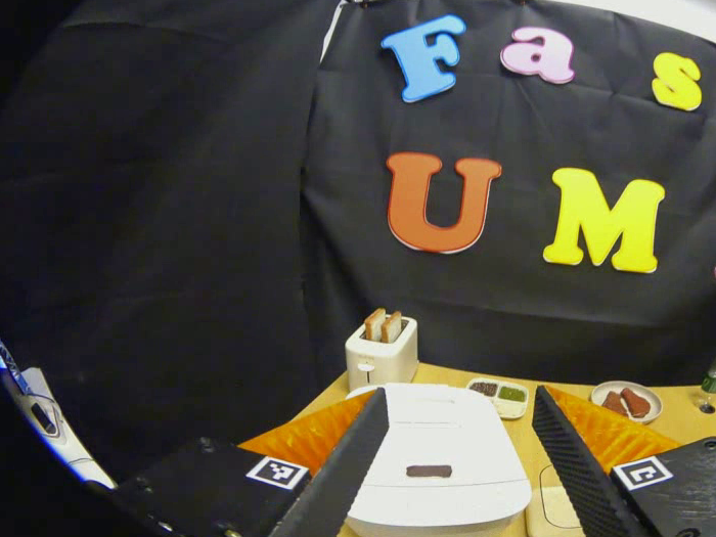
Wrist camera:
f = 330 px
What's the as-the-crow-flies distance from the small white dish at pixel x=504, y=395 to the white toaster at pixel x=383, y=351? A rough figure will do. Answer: 31 centimeters
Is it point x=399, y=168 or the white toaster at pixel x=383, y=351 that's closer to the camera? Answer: the white toaster at pixel x=383, y=351
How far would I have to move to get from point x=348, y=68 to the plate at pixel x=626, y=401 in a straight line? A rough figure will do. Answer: 126 centimeters
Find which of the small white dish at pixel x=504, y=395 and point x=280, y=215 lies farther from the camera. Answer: point x=280, y=215
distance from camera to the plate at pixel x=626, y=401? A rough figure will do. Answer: 48 centimeters
